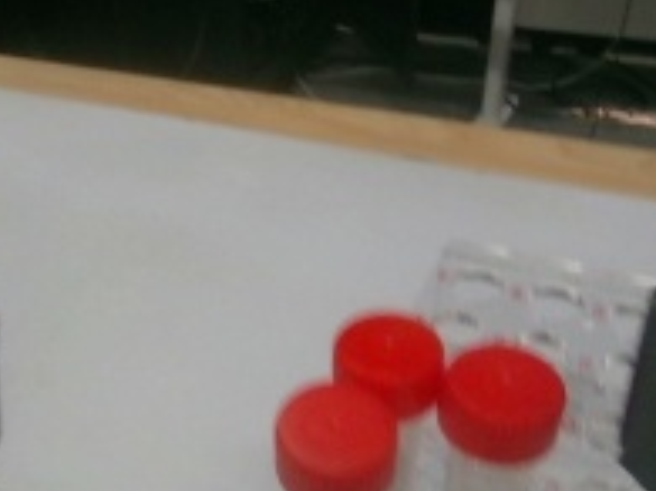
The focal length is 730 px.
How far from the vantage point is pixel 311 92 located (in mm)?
2040

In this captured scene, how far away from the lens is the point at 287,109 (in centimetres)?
56.7

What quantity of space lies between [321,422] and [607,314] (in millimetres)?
142

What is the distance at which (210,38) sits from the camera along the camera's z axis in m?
1.69

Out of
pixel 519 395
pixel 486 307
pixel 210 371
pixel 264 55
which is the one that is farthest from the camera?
pixel 264 55

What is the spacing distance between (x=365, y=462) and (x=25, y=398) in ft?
0.74

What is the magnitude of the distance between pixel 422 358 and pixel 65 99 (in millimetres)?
533

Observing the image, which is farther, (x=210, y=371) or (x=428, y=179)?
(x=428, y=179)

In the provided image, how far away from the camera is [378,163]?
45.6 cm

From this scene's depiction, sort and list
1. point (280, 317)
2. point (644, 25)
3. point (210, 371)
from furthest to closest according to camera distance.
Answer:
point (644, 25)
point (280, 317)
point (210, 371)

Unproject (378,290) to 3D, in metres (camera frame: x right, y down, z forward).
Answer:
(0.023, 0.022, 0.354)

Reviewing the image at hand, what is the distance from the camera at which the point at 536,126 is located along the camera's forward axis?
72.37 inches

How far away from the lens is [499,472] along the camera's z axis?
13.1cm

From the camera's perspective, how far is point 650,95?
196.0cm

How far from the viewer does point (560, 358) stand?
22.1 cm

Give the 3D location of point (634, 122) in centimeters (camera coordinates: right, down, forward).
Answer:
(71.2, -28.7, 184.4)

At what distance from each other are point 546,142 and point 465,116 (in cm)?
143.4

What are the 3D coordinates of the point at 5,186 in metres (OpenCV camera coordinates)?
(-0.203, -0.037, 0.441)

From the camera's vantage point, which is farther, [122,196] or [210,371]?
[122,196]

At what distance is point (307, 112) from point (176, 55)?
1.22 meters

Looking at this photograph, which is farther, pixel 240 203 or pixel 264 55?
pixel 264 55

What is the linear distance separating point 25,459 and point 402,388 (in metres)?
0.20

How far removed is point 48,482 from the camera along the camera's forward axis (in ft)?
0.85
